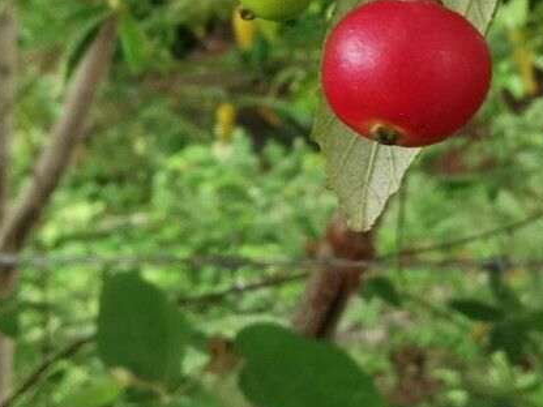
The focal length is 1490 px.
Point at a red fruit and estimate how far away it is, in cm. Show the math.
Position in the image: (405, 71)
Endpoints: (321, 67), (491, 73)
Span in the image = sqrt((491 - 321)**2 + (73 - 67)**2) = 170 px
Real span ~ 2.2 cm
Depth = focal length * real span / span in the image = 1490 * 2.2 / 170 = 19.3 cm
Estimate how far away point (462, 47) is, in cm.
19.7
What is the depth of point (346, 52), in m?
0.20
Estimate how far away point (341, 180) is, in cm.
22.1
